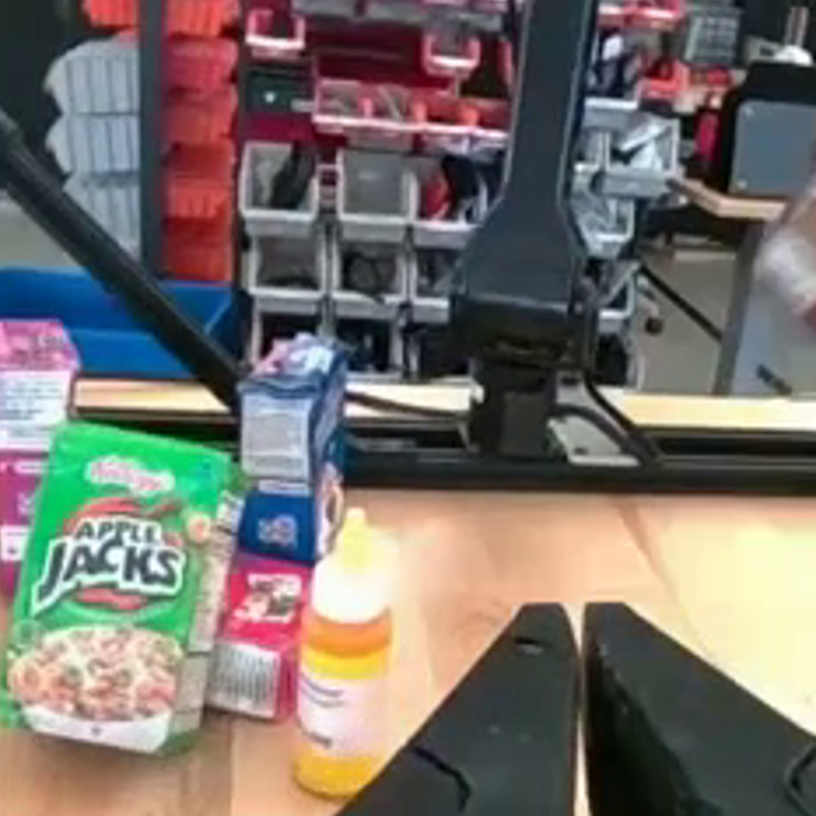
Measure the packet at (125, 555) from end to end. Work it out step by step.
Actual size: about 11.8 cm
Edges: (89, 739), (149, 437)
Apparent size = sqrt((149 - 89)^2 + (739 - 437)^2) = 308 px
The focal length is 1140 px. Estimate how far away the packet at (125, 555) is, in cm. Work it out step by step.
Depth = focal length * actual size / apparent size = 1140 * 11.8 / 308 = 43.7 cm
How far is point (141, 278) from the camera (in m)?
0.642
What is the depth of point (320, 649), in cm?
42.1
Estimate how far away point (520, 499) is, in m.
0.723
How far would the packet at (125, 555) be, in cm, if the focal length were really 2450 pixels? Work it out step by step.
Depth = focal length * actual size / apparent size = 2450 * 11.8 / 308 = 93.9 cm
